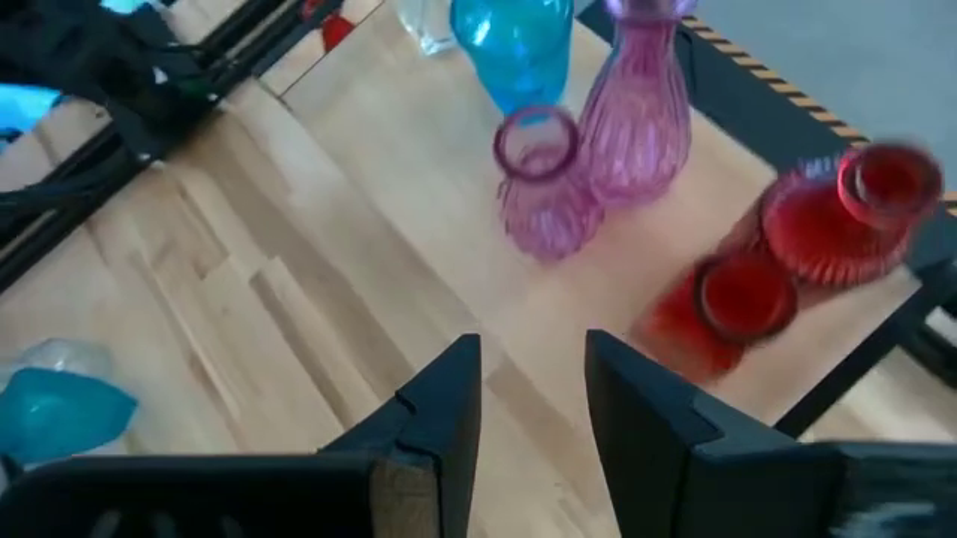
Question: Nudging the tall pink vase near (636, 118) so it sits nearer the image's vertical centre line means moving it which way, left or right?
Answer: Left

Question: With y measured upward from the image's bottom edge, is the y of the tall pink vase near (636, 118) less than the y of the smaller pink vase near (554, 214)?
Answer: No

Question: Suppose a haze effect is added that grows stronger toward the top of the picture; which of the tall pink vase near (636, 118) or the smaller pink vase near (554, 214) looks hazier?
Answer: The tall pink vase

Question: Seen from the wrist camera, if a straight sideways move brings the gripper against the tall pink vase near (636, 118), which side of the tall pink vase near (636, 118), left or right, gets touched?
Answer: Left

